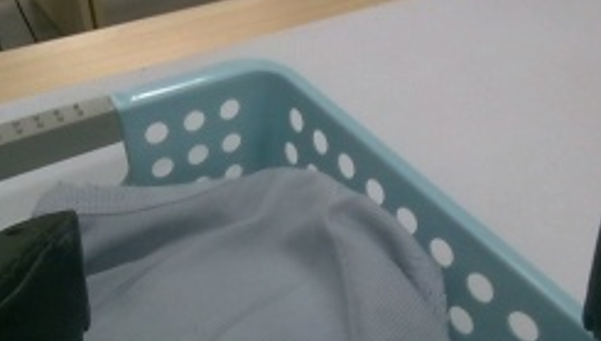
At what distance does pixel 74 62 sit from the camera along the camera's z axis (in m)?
0.378

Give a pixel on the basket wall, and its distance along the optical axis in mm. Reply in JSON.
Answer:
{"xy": [369, 163], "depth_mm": 173}

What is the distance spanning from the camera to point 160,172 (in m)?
0.198

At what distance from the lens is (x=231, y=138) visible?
21.0 centimetres

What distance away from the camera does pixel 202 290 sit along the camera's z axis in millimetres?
148

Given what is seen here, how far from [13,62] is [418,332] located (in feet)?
1.157

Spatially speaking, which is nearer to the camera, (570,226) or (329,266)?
(329,266)

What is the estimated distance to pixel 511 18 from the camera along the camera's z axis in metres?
0.451

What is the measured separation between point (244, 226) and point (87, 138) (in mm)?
59

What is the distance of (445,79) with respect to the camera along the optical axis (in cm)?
36.9

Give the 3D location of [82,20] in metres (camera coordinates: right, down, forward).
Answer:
(-0.585, -0.399, 1.419)

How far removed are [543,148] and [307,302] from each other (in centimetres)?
22.9

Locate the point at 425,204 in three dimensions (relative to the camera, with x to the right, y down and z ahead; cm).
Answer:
(3.7, 1.0, 15.8)

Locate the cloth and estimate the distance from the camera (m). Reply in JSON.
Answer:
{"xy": [251, 317], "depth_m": 0.140}

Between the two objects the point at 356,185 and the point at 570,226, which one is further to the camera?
the point at 570,226

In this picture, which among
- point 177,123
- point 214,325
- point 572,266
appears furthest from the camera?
point 572,266

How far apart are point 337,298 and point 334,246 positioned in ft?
0.048

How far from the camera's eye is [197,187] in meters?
0.188

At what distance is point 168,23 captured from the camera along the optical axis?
0.433m
